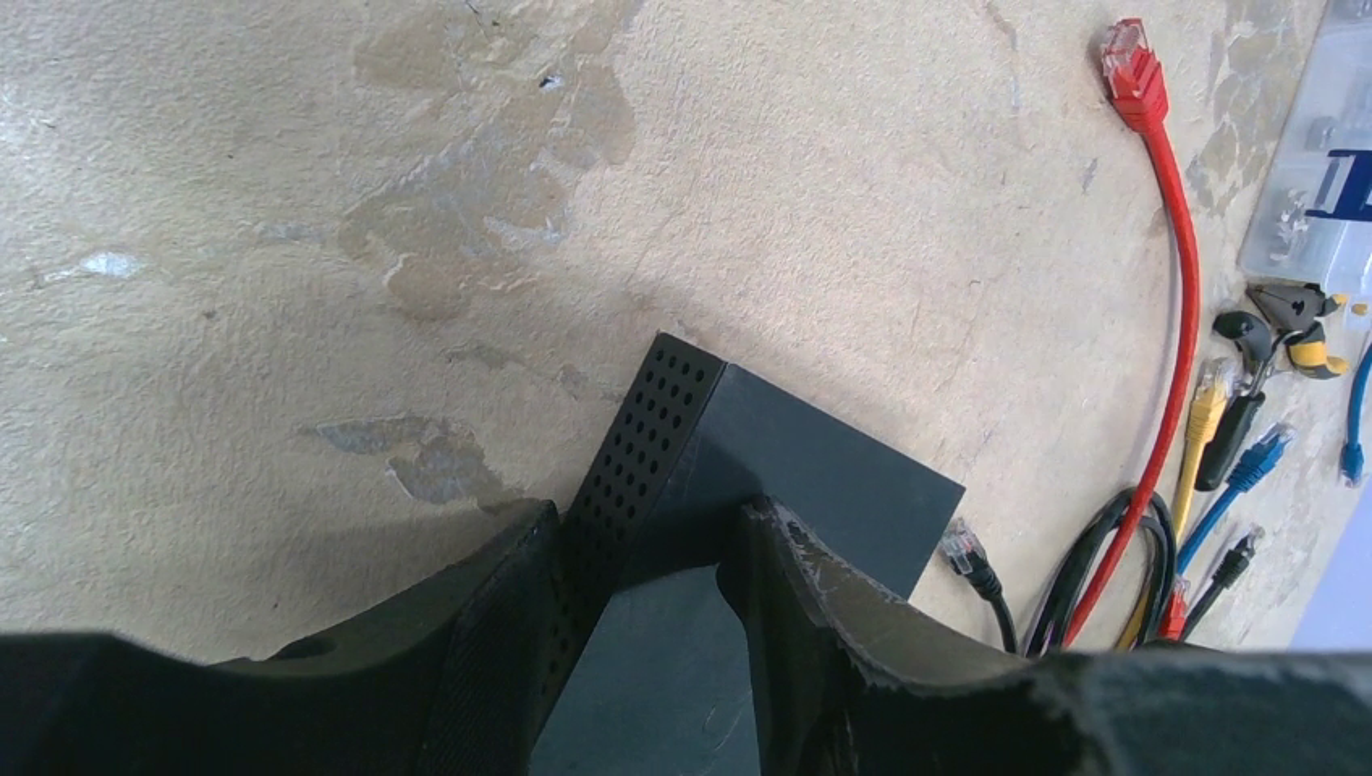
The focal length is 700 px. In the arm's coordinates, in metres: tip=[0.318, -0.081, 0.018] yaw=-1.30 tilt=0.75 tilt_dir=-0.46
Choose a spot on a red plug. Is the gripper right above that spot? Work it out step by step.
Red plug: pixel (1131, 65)
Where the gripper would land: (659, 508)
Error right in the picture ≈ 0.167 m
Error up in the picture ≈ 0.102 m
Picture right, in the arm's axes = (cos(yaw), sin(yaw)) = (cos(-1.30), sin(-1.30)) = (0.267, -0.964)
Picture up, in the arm's axes = (-sin(yaw), cos(yaw)) = (0.964, 0.267)
Move = error right × picture right + error up × picture up = 0.167 × (0.267, -0.964) + 0.102 × (0.964, 0.267) = (0.143, -0.134) m
Target = tip + move = (0.318, -0.081) + (0.143, -0.134) = (0.461, -0.215) m
Distance to move = √(0.143² + (-0.134)²) = 0.196 m
Lined up (within 0.02 m)? 0.196 ≥ 0.02, so no
